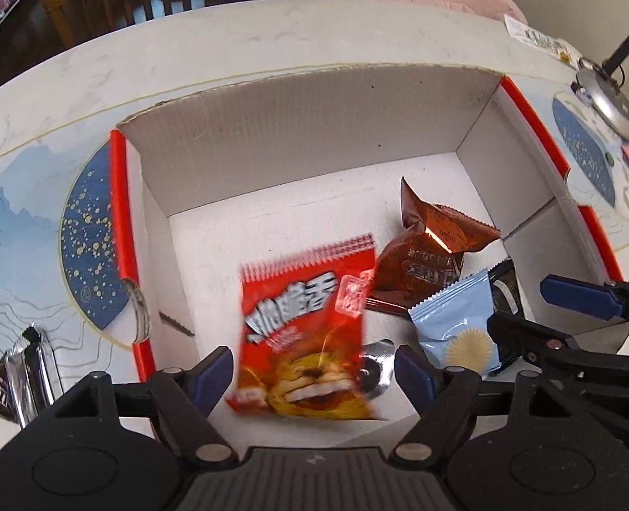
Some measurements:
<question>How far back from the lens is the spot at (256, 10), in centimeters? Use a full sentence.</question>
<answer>The camera sees the spot at (256, 10) at a depth of 37.9 centimeters.</answer>
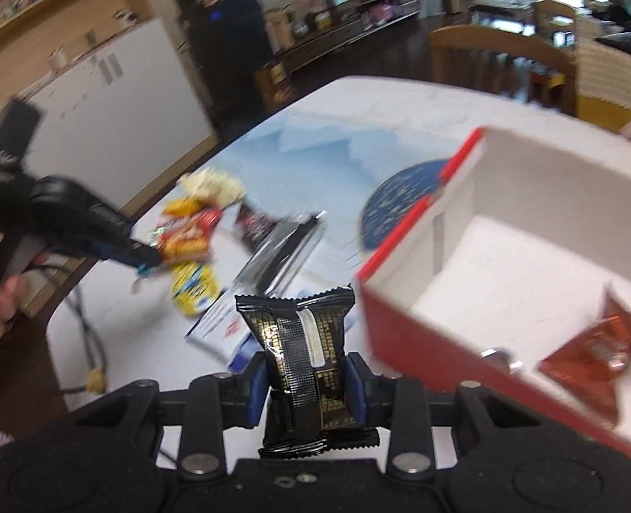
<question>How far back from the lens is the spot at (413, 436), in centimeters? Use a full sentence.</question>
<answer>The camera sees the spot at (413, 436) at a depth of 6.4 centimeters.</answer>
